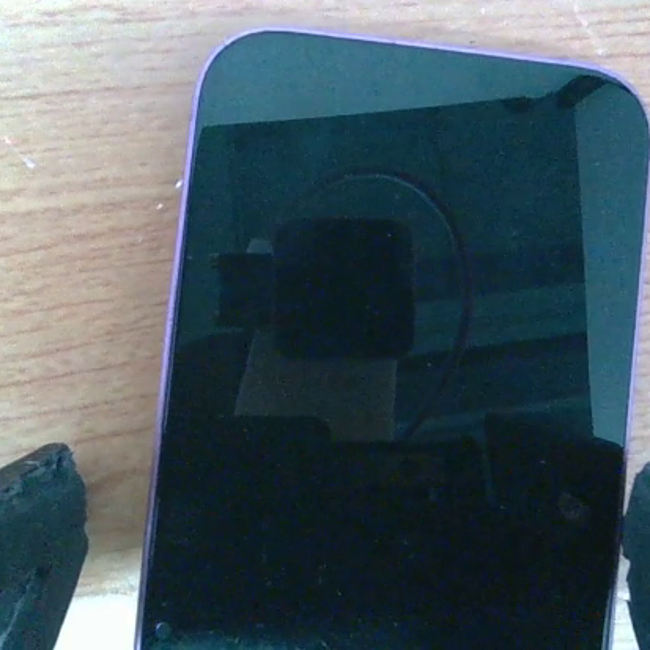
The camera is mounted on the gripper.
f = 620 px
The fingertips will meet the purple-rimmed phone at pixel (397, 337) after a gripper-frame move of 0.2 inches right, 0.8 inches up and 0.4 inches forward.
